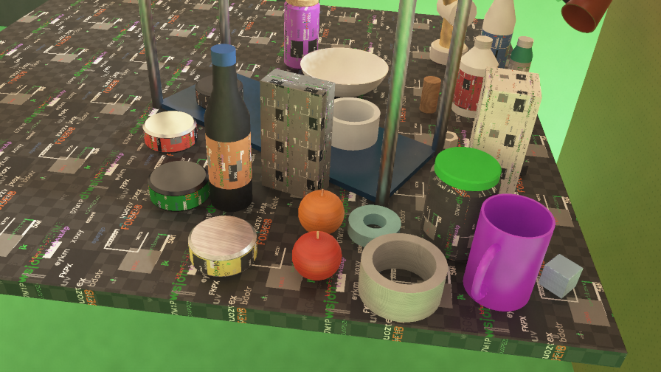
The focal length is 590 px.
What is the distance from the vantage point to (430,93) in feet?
3.525

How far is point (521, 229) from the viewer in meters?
0.722

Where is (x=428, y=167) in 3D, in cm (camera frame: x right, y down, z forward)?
(15.8, -2.9, 94.8)

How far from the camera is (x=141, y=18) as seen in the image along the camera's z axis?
0.963 m

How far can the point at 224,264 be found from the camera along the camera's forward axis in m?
0.709

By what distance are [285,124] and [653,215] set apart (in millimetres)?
792

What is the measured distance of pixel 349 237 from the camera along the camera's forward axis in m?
0.799

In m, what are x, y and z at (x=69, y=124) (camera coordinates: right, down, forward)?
(-0.444, -0.105, 0.999)

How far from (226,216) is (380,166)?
222mm

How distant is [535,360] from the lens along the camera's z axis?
4.894 ft

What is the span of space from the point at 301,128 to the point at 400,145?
24.1 cm

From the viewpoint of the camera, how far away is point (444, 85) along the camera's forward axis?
90.7cm

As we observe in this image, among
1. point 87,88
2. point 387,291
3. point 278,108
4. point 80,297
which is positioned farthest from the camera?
point 87,88

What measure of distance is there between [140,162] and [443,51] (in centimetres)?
68.6

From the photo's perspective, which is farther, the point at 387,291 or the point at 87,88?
the point at 87,88

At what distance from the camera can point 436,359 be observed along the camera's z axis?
4.847 feet

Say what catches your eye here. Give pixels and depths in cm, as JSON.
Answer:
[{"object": "box", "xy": [506, 119], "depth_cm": 74.3}, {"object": "bottle", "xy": [228, 136], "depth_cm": 75.7}]

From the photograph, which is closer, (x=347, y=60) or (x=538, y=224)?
(x=538, y=224)
